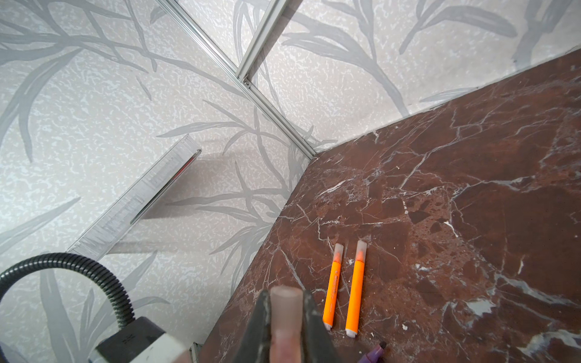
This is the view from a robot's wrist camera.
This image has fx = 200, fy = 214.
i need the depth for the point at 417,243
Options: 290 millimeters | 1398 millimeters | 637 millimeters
290 millimeters
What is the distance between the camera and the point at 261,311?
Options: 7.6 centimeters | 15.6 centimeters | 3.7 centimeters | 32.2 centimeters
7.6 centimeters
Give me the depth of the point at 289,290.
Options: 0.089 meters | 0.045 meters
0.089 meters
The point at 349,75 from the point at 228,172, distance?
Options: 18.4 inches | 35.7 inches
18.4 inches
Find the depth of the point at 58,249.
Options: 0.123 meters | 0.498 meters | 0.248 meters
0.498 meters
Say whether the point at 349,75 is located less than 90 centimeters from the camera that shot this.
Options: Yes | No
Yes
